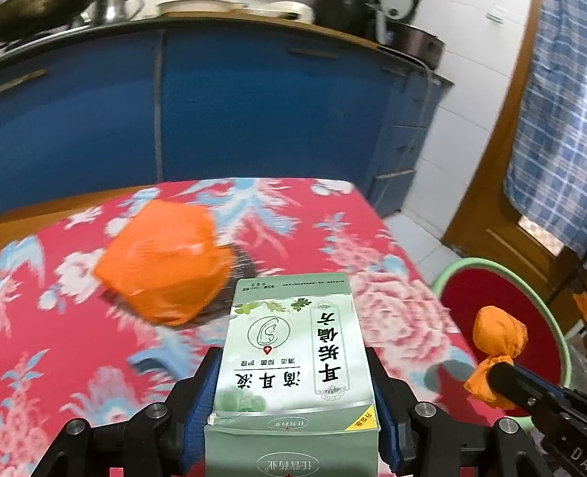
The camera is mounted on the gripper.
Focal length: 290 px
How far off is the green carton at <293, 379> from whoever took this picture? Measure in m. 0.092 meters.
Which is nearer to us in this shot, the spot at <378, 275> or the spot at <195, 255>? Closer: the spot at <195, 255>
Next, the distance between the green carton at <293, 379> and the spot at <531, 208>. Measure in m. I'd say 1.380 meters.
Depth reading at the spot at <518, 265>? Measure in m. About 1.102 meters from the camera.
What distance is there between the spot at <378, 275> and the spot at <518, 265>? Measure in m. Just about 1.294 meters.
